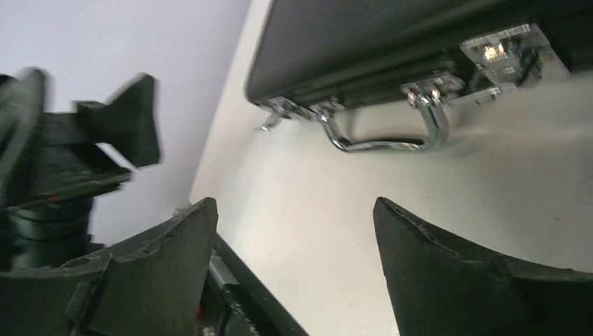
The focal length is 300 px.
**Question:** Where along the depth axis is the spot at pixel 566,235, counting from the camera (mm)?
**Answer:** I'd say 126 millimetres.

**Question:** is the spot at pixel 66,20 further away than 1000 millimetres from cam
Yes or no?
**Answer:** no

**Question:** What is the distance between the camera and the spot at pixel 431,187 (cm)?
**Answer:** About 18.4 centimetres.

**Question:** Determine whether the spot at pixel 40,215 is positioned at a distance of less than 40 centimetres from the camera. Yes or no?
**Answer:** yes

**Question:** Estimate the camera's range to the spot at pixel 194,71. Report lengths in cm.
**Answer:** Estimated at 66.3 centimetres.

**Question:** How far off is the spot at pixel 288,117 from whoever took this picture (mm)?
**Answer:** It's 287 millimetres away.

